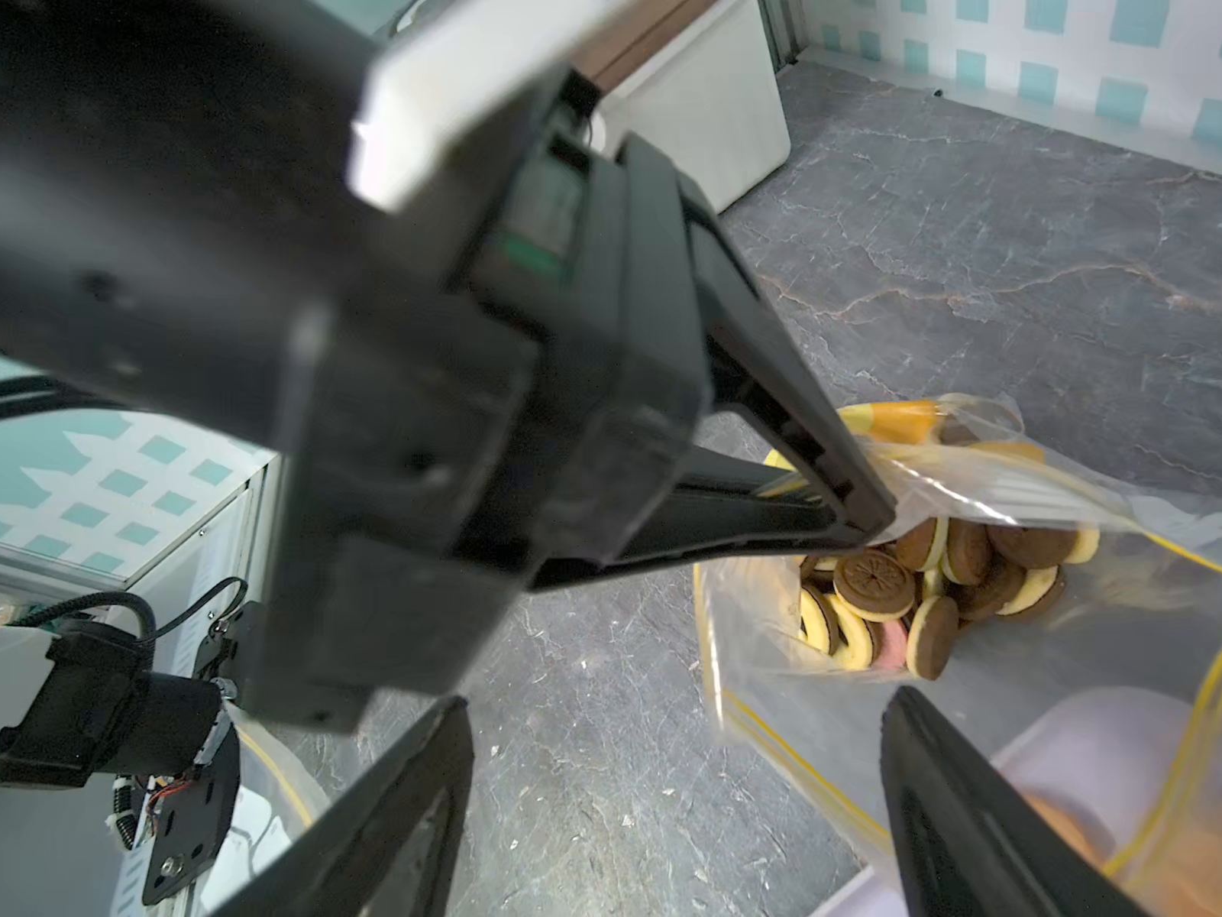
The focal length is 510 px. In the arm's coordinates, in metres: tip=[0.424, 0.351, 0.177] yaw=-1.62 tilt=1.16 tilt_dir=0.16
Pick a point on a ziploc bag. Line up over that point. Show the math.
Ziploc bag: pixel (1150, 708)
Spot straight below the gripper: (834, 807)
Gap right in the picture: about 0.116 m
Gap up in the picture: about 0.025 m
Picture right, in the arm's axes = (cos(yaw), sin(yaw)) = (cos(-1.62), sin(-1.62)) = (-0.049, -0.999)
Picture up, in the arm's axes = (-sin(yaw), cos(yaw)) = (0.999, -0.049)
Move = gap right * picture right + gap up * picture up = 0.116 * (-0.049, -0.999) + 0.025 * (0.999, -0.049) = (0.019, -0.117) m
New position = tip + move = (0.424, 0.351) + (0.019, -0.117) = (0.443, 0.234) m
Length of the move = sqrt(0.019^2 + (-0.117)^2) = 0.119 m
Lined up before the move (within 0.02 m)? 0.119 >= 0.02, so no
